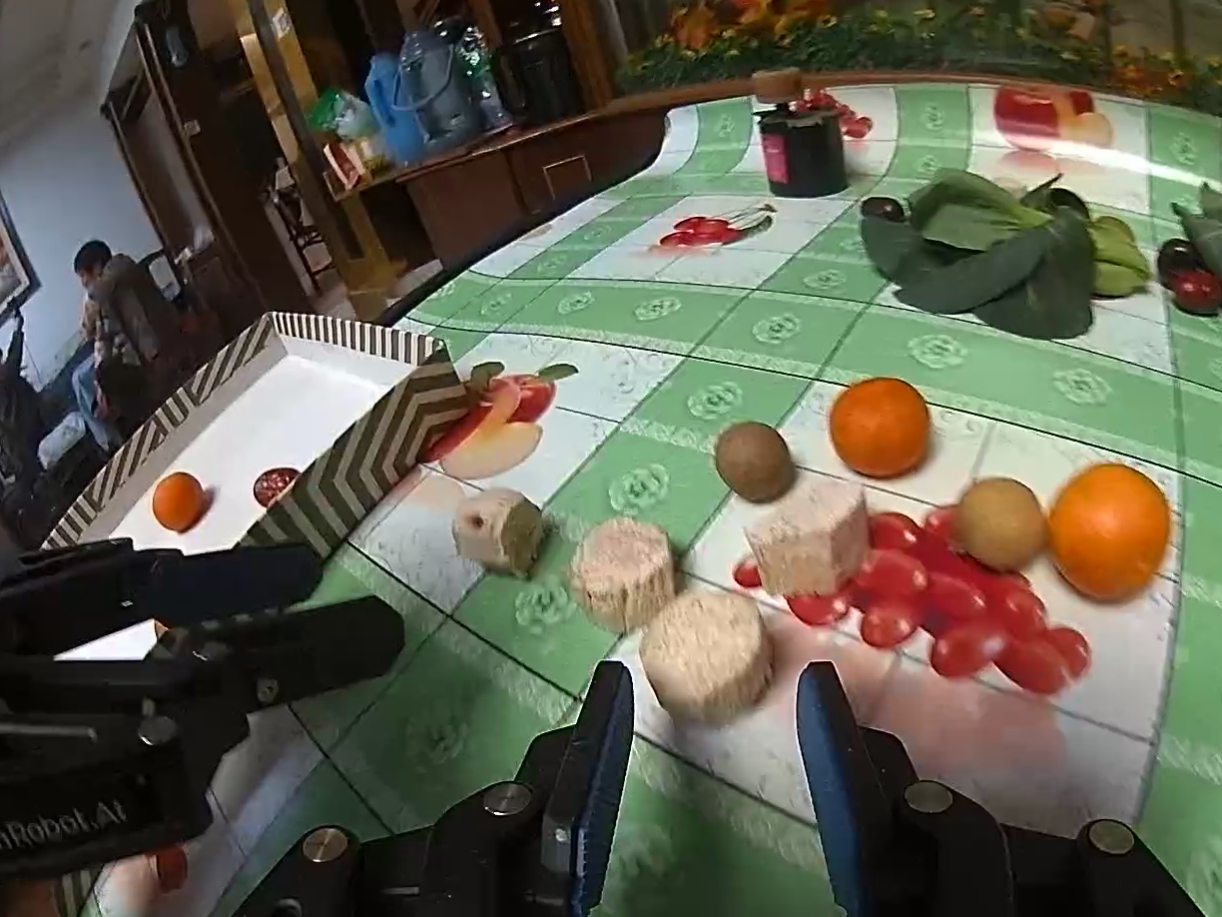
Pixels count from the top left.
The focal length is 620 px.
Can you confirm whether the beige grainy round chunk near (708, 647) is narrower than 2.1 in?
yes
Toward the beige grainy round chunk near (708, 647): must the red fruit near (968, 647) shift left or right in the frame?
left
